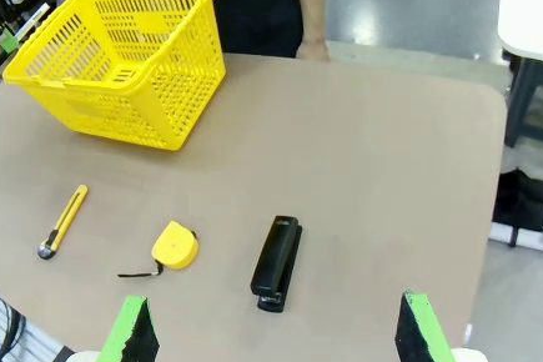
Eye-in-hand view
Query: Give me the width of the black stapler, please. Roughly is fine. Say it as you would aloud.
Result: Thirty-nine millimetres.
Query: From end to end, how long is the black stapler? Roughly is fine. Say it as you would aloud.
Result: One hundred nineteen millimetres.
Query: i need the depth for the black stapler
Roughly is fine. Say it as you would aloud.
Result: Five hundred thirty-three millimetres.
